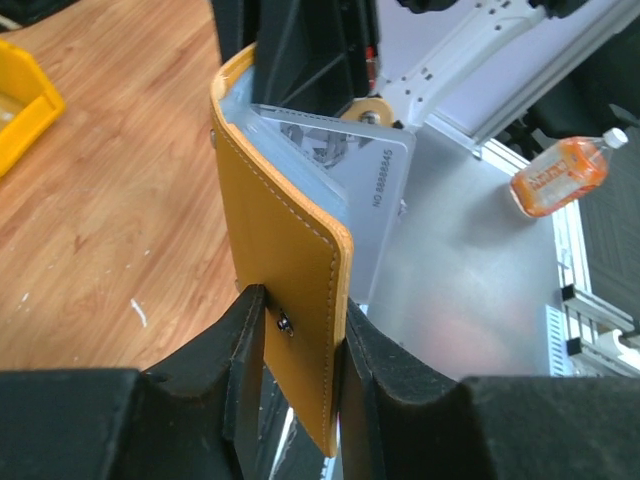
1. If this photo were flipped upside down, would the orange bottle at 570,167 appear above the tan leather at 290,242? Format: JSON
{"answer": "no"}
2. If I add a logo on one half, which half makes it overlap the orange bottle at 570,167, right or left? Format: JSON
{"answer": "right"}
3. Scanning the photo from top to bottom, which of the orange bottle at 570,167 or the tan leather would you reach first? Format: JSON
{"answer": "the orange bottle"}
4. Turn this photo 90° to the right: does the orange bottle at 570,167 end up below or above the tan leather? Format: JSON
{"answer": "below"}
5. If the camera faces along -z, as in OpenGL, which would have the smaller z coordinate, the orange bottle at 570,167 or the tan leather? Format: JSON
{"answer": "the orange bottle"}
